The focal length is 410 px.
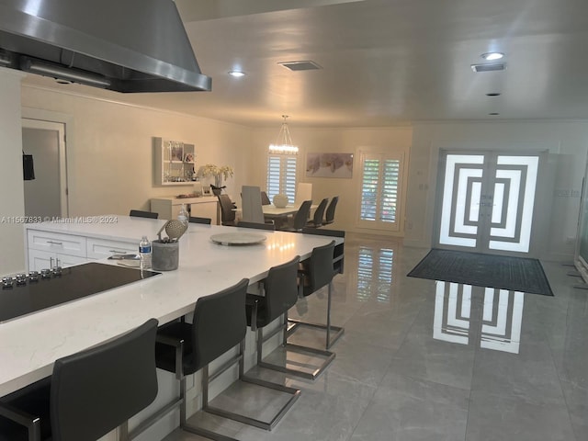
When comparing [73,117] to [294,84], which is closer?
[294,84]

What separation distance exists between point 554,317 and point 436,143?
168 inches

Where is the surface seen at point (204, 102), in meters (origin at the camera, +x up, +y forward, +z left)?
(1.83, 6.41, 1.39)

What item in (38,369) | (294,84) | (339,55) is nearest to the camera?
(38,369)

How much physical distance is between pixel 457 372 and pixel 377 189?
6.61 meters

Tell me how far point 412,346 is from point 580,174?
5.52 meters

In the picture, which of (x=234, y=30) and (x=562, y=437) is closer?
(x=562, y=437)

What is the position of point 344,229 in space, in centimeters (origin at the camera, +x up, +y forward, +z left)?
(-21, 975, -120)

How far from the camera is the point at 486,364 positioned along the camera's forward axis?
10.6 ft

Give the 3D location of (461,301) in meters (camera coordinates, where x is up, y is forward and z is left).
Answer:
(-0.94, 4.76, -1.93)

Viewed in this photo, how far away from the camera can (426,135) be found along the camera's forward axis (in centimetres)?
786

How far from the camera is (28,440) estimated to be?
3.98ft

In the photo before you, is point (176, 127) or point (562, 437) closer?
point (562, 437)

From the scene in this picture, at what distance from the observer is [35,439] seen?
1179 millimetres

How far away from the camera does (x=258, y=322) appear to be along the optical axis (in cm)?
238

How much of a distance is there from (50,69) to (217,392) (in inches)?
80.7

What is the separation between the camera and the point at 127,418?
1.40 metres

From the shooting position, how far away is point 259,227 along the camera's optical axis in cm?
399

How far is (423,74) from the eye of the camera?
13.4 ft

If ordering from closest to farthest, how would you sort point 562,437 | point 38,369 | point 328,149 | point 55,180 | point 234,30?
point 38,369 < point 562,437 < point 234,30 < point 55,180 < point 328,149

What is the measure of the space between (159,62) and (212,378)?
180 centimetres

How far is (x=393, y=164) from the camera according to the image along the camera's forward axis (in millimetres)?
9195

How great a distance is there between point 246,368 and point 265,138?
8.11 meters
